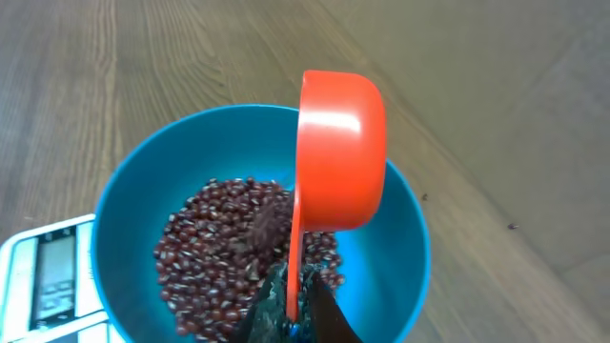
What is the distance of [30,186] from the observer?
25.0 centimetres

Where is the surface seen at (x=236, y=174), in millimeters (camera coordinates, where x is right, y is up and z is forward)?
(-49, -4, 234)

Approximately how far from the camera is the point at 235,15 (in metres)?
0.524

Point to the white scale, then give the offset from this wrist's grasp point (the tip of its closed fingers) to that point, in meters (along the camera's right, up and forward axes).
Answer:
[48, 276], offset (-0.160, -0.033, 0.099)

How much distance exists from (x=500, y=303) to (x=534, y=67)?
0.221m

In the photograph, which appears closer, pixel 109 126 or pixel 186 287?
pixel 186 287

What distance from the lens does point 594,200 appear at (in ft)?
0.869

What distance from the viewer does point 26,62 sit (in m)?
0.344

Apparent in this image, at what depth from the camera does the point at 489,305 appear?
0.263 m

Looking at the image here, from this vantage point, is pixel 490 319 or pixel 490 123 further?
pixel 490 123

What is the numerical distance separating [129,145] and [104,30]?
0.226 metres

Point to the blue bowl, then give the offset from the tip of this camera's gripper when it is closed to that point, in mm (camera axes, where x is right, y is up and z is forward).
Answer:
(400, 237), offset (58, -5, 86)

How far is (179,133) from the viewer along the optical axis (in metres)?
0.190

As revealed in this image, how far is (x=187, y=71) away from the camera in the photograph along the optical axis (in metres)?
0.393

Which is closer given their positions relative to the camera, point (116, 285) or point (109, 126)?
point (116, 285)

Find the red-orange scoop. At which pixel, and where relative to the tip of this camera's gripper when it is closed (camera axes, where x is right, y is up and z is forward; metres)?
(340, 148), offset (0.012, 0.042, 0.002)

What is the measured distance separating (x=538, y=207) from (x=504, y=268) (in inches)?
2.86

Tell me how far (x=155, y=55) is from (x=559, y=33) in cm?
43.9

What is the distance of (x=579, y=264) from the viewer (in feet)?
0.923

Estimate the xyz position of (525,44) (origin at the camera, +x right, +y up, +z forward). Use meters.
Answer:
(0.216, 0.122, 0.297)
